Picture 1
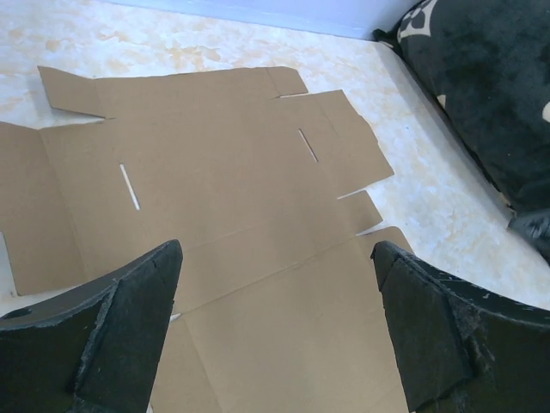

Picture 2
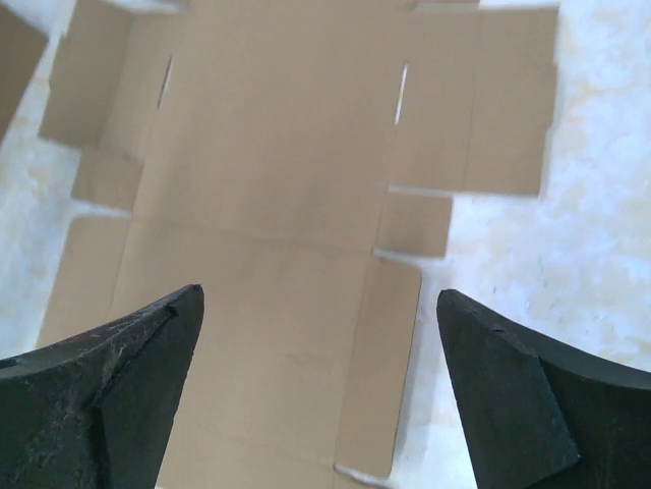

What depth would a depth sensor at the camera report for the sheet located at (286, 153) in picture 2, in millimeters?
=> 386 mm
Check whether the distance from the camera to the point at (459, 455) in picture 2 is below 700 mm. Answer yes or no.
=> Yes
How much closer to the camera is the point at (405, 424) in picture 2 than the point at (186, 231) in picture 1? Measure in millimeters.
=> 57 mm
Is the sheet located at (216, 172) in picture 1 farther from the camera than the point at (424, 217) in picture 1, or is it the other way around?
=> The point at (424, 217) in picture 1
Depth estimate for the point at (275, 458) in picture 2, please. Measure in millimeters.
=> 334 mm
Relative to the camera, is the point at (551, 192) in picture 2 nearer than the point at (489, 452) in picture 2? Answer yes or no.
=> No
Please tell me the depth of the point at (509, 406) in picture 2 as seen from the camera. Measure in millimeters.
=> 95 mm
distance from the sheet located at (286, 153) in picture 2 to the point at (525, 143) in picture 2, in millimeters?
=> 214 mm
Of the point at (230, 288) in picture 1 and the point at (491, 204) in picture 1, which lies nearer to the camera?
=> The point at (230, 288) in picture 1
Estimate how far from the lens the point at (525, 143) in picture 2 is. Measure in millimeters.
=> 335 mm
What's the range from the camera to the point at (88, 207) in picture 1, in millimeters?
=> 342 mm
